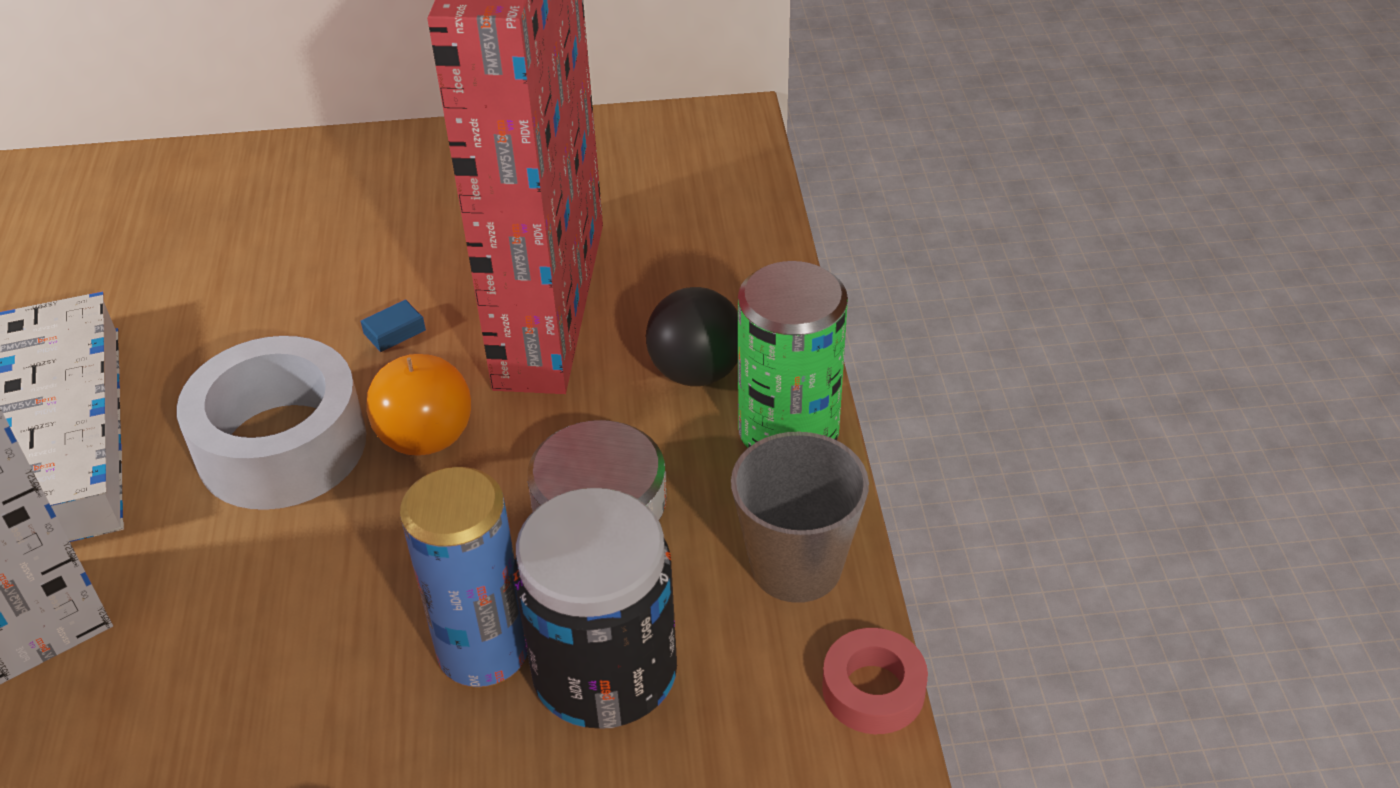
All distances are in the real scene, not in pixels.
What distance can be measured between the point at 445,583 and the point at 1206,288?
156.4 cm

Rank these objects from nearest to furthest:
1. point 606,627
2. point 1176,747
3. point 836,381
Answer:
1. point 606,627
2. point 836,381
3. point 1176,747

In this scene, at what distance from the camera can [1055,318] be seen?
2002mm

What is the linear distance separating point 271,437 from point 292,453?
0.059 feet

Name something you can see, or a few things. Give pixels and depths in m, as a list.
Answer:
- can (790, 351): 0.857 m

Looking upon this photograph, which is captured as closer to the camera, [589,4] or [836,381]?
[836,381]

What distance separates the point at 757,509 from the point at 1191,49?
6.303 feet

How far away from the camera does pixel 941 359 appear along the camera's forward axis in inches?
76.75

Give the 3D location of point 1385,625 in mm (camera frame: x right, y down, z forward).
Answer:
(771, 260, 1628)

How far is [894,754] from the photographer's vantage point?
78.2 centimetres

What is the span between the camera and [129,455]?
3.124 ft

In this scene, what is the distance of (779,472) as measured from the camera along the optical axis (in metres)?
0.860

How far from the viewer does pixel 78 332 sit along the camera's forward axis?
38.82 inches

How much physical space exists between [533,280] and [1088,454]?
1096 millimetres

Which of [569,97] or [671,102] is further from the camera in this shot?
[671,102]

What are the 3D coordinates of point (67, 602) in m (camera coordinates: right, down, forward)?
(-0.359, 0.118, 0.822)

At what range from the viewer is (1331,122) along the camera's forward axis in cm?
231.7

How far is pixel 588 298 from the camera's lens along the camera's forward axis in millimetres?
1053
